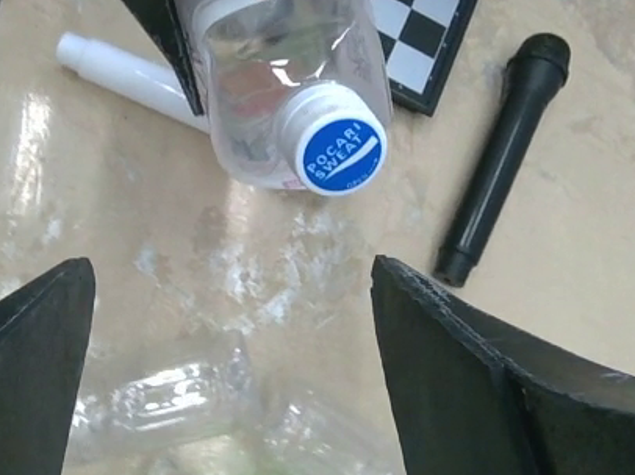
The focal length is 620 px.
Q: versus the black microphone, is the white bottle cap at pixel x=330, y=138 farther or closer in camera depth? Answer in JSON.
A: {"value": "closer"}
Q: To bring the black microphone to the white bottle cap at pixel x=330, y=138, is the motion to the right or to the left in the image? Answer in JSON.
A: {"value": "left"}
Q: Is the white bottle cap at pixel x=330, y=138 too wide for fingers limited to a 1.3 cm opening? Answer in JSON.
A: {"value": true}
